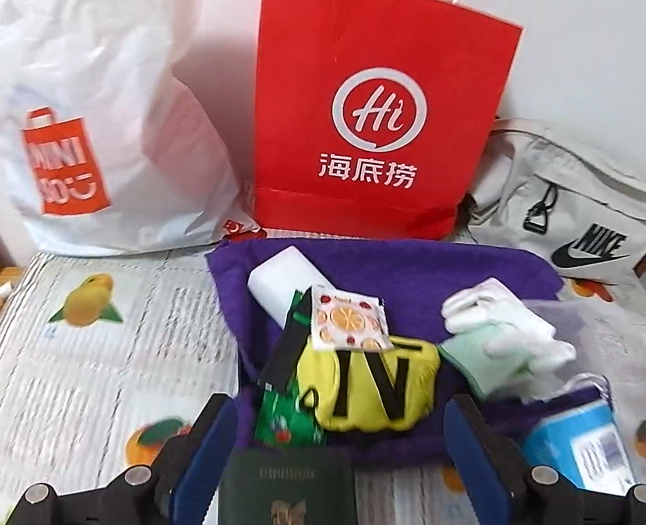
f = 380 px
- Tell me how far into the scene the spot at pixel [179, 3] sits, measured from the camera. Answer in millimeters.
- About 216 millimetres from the camera.
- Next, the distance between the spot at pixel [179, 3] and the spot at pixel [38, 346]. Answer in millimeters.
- I'd say 319 millimetres.
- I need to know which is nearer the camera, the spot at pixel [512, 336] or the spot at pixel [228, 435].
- The spot at pixel [228, 435], it seems.
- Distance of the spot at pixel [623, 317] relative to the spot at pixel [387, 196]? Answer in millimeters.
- Just about 391 millimetres.
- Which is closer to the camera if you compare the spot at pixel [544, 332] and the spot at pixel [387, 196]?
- Pretty sure it's the spot at pixel [544, 332].
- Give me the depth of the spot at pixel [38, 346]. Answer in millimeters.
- Maybe 273 millimetres.
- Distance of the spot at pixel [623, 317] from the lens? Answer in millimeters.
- That's 409 millimetres.
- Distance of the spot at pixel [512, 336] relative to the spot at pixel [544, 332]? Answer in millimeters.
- Around 34 millimetres, point to point.
